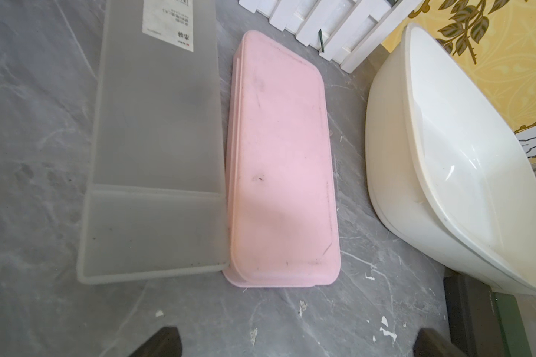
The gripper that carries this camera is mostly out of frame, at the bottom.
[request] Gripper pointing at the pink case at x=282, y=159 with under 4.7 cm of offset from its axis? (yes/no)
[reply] Yes
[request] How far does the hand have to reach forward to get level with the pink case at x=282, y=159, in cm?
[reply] 12
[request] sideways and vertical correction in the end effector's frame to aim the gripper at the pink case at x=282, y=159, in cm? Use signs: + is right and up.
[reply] -1, 3
